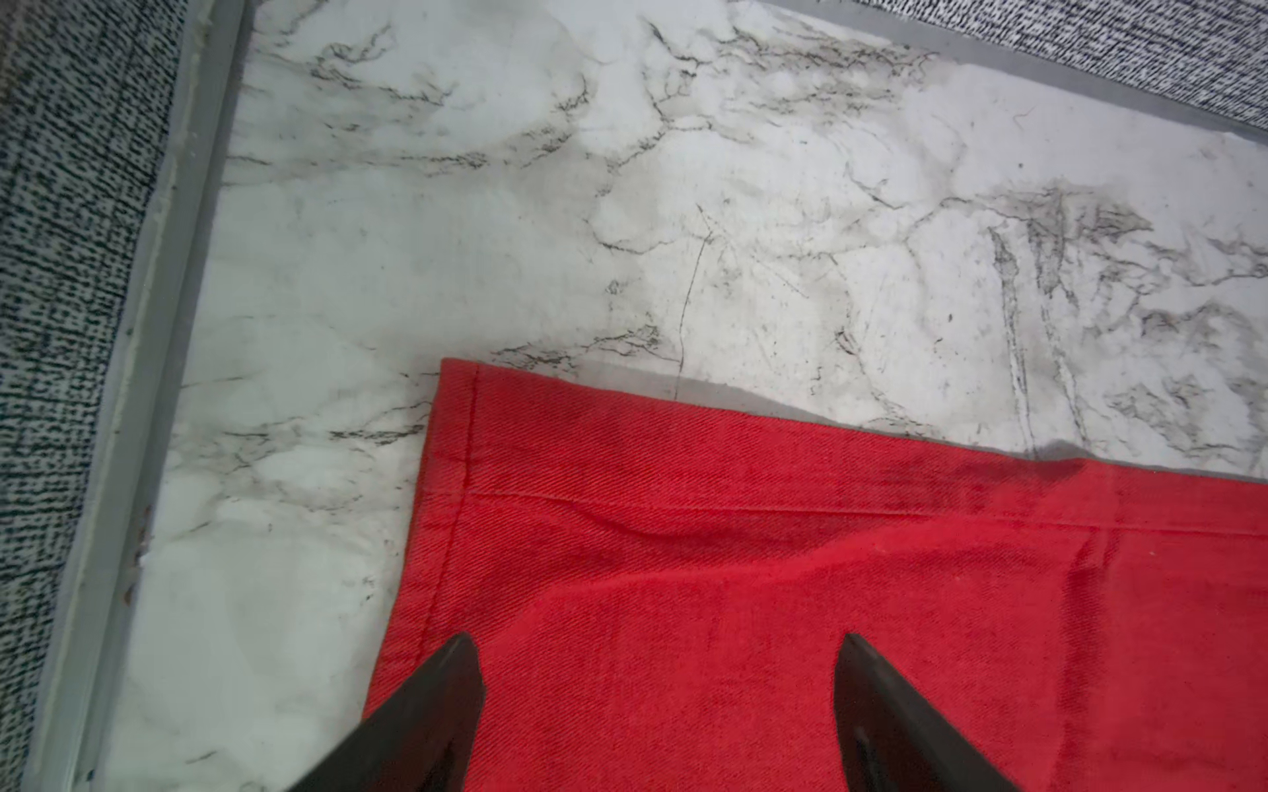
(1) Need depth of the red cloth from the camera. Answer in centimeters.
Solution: around 17.0cm
